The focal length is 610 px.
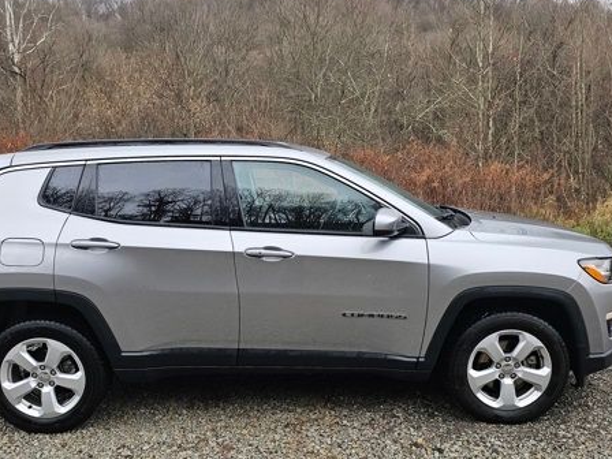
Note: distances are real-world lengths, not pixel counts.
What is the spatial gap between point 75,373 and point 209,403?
90 centimetres

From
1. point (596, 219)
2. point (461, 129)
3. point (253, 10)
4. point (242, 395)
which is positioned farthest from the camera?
point (253, 10)

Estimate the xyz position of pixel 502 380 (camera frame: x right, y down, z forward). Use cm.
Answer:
(121, 93, 371)

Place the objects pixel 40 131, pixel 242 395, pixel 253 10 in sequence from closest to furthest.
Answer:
pixel 242 395 → pixel 40 131 → pixel 253 10

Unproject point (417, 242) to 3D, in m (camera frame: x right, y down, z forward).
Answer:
(0.67, 0.08, 3.65)

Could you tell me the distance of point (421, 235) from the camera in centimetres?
367

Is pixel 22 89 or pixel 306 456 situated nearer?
pixel 306 456

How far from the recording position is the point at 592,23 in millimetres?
17087

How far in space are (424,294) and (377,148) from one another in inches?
494

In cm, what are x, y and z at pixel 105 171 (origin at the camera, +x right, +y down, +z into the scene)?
(-123, -35, 375)

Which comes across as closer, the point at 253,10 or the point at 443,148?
the point at 443,148

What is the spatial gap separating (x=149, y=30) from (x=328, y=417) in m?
29.5

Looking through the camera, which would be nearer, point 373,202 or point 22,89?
point 373,202

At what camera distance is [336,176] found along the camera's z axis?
12.4 feet

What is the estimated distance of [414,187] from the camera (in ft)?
41.4

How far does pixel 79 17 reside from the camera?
1257 inches

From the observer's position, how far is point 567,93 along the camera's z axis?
58.3 feet

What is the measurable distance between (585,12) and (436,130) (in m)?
5.83

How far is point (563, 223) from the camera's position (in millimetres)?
10971

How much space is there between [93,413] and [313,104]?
21904 millimetres

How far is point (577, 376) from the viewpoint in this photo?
380cm

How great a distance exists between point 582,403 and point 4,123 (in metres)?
18.1

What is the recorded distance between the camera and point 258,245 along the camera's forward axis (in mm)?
3604
